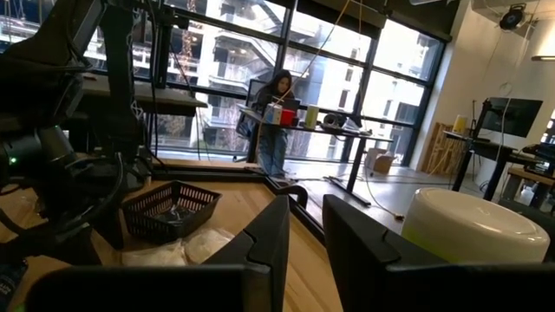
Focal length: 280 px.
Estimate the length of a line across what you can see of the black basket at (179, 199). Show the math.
Real size ≈ 17.0 cm
Opposite edges: (127, 228), (218, 194)
Size in the image = sqrt((218 - 127)^2 + (228 - 194)^2) = 97 px
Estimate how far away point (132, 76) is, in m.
0.574
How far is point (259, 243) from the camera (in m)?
0.067
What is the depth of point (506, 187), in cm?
260.9
